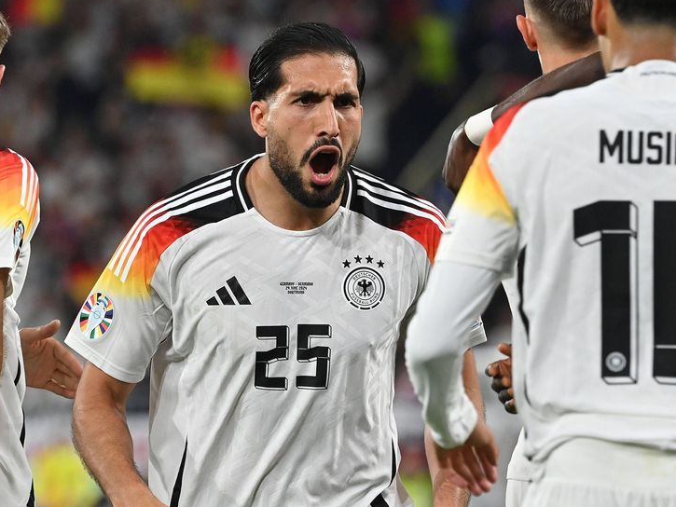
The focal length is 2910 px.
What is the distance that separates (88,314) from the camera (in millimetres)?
8947

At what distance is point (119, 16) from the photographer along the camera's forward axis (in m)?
35.9

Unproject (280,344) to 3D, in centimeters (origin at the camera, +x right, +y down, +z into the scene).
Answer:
(-18, 28, 886)

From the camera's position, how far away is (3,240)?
860 cm

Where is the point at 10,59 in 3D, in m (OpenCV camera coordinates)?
(-3.99, -2.37, 35.44)

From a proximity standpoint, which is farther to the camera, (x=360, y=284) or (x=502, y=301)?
(x=502, y=301)

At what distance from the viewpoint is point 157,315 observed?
899 cm

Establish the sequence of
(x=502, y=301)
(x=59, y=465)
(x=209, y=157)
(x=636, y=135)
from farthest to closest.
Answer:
(x=209, y=157)
(x=502, y=301)
(x=59, y=465)
(x=636, y=135)

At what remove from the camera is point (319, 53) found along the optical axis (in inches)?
357

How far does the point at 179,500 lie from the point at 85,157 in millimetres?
24197

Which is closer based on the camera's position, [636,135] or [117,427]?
[636,135]

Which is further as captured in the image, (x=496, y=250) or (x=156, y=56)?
(x=156, y=56)

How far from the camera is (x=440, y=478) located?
8931mm

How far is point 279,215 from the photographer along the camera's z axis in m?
9.14

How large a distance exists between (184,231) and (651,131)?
2875 millimetres

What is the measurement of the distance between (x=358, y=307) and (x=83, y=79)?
1026 inches

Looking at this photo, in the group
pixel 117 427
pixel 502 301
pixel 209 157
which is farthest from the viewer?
pixel 209 157

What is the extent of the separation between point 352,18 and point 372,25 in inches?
15.0

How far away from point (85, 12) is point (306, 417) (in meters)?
27.7

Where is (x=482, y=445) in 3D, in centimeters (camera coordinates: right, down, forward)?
(35, 46, 703)

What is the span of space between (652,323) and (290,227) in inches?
119

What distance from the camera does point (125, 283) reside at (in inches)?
350

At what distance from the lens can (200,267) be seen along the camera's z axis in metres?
8.93
